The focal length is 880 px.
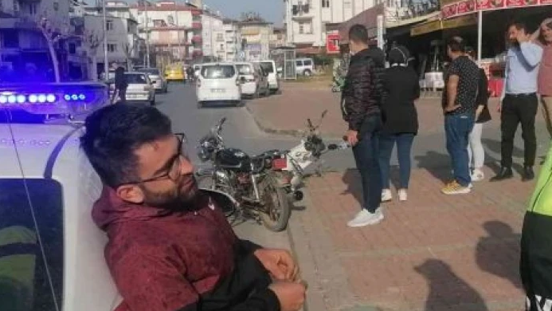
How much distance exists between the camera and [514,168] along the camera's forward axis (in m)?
11.2

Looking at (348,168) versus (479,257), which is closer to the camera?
(479,257)

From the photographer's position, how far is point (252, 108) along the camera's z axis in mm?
29504

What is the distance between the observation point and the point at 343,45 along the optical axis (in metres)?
43.0

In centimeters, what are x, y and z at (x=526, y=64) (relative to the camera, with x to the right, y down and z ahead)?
(269, -98, 936)

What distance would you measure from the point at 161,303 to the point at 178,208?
0.29 meters

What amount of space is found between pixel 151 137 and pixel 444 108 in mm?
7590

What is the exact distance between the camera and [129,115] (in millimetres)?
2385

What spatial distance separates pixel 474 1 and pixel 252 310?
23.6 meters

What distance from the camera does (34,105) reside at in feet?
11.8

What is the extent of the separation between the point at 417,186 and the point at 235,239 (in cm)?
818

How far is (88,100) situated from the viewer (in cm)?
377

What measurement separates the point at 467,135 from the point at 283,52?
6832cm

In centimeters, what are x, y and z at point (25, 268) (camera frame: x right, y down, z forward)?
(-69, 31, 249)

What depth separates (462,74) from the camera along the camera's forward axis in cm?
920

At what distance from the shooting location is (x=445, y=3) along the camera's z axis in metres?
33.4

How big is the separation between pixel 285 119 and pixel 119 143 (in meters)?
21.1

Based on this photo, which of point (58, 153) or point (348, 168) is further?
point (348, 168)

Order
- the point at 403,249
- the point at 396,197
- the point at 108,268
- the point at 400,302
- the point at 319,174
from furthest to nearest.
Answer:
the point at 319,174, the point at 396,197, the point at 403,249, the point at 400,302, the point at 108,268

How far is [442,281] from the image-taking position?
631 cm

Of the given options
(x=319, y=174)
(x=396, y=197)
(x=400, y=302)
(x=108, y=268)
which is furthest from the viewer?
(x=319, y=174)

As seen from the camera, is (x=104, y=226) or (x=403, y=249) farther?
(x=403, y=249)

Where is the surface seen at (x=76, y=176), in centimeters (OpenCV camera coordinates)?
(-57, 6, 258)
